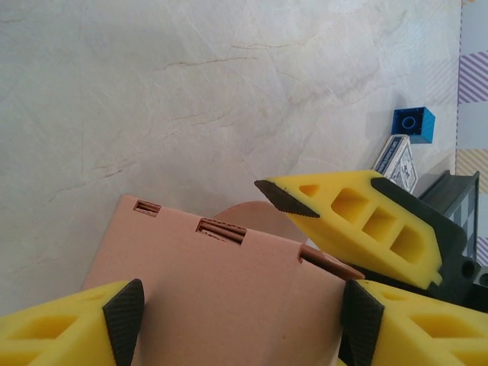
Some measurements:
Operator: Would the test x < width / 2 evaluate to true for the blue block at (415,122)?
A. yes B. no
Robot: B
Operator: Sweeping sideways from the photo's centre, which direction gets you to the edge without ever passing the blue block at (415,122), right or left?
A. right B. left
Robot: B
